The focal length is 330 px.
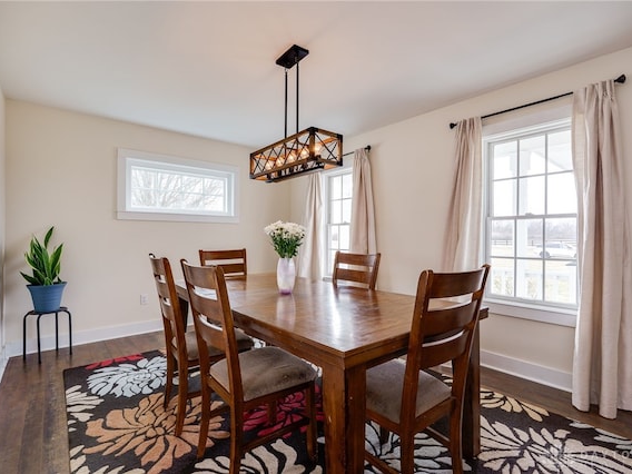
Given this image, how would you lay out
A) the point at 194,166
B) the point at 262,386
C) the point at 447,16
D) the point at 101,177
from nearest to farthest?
the point at 262,386
the point at 447,16
the point at 101,177
the point at 194,166

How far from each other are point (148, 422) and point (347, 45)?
9.12 feet

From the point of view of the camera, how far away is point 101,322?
3.60m

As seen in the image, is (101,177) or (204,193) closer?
(101,177)

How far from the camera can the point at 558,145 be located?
271cm

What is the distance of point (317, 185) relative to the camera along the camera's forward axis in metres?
4.64

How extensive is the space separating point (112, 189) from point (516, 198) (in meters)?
4.15

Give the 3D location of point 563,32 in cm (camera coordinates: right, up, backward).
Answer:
(158, 130, -214)

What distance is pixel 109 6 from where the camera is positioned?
186cm

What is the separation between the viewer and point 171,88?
2.89m

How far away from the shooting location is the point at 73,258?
11.3ft

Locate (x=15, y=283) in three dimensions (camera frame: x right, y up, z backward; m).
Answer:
(-2.92, -0.45, -3.13)

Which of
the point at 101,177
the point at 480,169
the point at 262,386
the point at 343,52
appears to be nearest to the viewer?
the point at 262,386

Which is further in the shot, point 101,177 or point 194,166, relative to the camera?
point 194,166

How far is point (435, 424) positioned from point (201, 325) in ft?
5.17

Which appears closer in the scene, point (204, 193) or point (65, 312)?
point (65, 312)

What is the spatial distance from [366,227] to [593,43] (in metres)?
2.42

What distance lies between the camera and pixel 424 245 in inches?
137

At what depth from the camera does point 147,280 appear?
12.9ft

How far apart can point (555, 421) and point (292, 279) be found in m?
1.88

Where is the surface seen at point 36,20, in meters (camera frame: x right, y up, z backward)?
(-1.72, 1.33, -1.98)

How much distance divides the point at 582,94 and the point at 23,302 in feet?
16.9

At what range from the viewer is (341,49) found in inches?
91.1
